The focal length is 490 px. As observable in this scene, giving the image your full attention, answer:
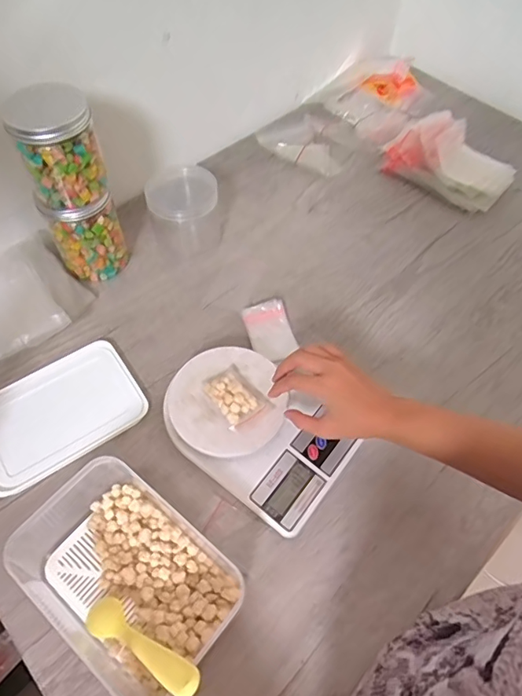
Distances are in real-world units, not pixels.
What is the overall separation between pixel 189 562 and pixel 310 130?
730 millimetres

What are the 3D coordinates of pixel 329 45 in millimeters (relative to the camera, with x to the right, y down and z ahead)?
(134, -594, 954)

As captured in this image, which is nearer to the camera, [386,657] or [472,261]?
[386,657]

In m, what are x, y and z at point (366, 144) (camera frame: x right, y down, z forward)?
(0.189, -0.363, 0.867)

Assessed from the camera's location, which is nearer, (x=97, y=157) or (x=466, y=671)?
(x=466, y=671)

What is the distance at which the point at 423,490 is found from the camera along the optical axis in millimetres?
533

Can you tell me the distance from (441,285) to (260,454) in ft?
1.234

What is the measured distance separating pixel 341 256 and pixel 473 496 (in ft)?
1.225

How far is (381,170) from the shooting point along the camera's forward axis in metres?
0.815

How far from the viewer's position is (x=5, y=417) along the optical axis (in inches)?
22.28

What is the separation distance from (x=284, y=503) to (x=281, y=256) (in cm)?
36.1

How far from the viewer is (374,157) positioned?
0.827 metres

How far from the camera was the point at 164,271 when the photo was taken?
0.700 meters

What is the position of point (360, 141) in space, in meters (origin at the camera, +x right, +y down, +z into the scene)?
(0.178, -0.370, 0.868)

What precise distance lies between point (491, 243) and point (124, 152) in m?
0.582

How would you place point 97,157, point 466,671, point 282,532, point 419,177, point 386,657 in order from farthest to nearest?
point 419,177
point 97,157
point 282,532
point 386,657
point 466,671

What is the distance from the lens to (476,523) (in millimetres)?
510

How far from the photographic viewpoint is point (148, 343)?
2.086ft

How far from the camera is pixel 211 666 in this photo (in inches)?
17.33

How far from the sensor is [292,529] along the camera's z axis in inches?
19.60

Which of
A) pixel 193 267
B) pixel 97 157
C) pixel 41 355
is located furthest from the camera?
pixel 193 267

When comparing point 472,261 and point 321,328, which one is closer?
point 321,328

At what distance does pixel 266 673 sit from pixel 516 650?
11.09 inches
